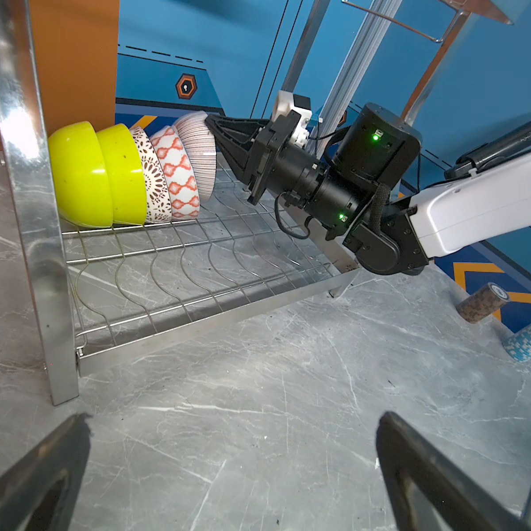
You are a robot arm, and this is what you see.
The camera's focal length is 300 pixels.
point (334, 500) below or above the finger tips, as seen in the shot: below
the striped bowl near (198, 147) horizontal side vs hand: left
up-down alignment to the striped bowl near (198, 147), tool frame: 3.8 cm up
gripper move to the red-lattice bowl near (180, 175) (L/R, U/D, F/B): 6.5 cm to the left, then 1.4 cm up, then 29.2 cm forward
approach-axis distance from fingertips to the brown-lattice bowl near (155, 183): 27.1 cm
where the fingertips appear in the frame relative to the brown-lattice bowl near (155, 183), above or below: below
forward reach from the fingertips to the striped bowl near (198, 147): 32.6 cm
